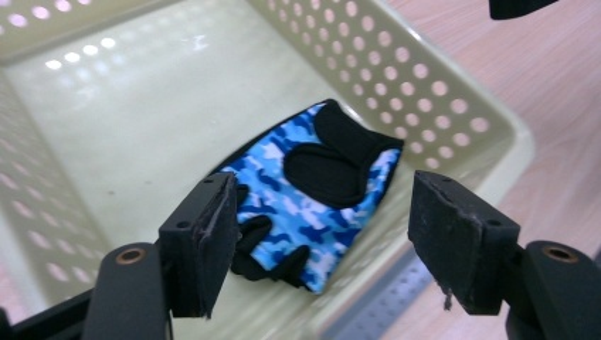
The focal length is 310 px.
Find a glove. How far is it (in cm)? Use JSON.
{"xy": [313, 169], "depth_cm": 19.5}
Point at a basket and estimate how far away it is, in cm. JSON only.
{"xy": [149, 82], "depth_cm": 23.0}
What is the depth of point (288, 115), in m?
0.235
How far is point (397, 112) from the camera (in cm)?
21.6
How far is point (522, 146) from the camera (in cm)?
14.7
